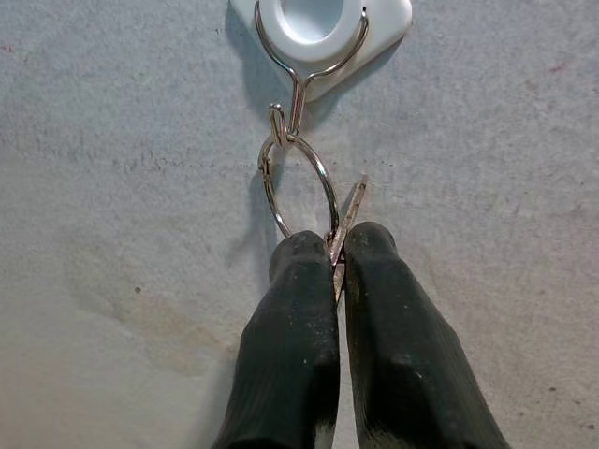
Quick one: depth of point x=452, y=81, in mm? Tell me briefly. Point x=452, y=81 has a depth from the camera of 106 millimetres.
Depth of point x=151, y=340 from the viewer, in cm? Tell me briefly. The camera sees point x=151, y=340 at a depth of 20.6 centimetres.
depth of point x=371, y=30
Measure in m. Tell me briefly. From where the picture was taken, point x=371, y=30 is about 0.104 metres away.
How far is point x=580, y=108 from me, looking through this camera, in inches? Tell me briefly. From the viewpoint of this photo, point x=580, y=108 is 3.9 inches away.
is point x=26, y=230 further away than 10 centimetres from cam yes
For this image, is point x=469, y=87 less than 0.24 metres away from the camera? yes
